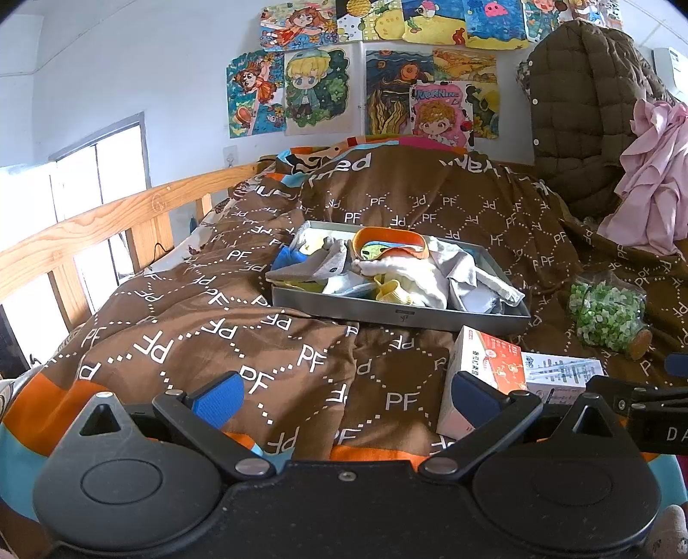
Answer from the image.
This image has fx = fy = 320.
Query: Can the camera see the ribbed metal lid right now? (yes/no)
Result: no
Query: Guess how far the brown coat is from the lens. Give it in cm. Don't guess: give N/A if it isn't shown.
Result: 65.0
Query: Point to the grey tray, then give the depth in cm. Don't guess: give N/A if it isn't shown.
Result: (400,310), 38.8 cm
Query: Can you see a wooden rail? (yes/no)
Result: yes
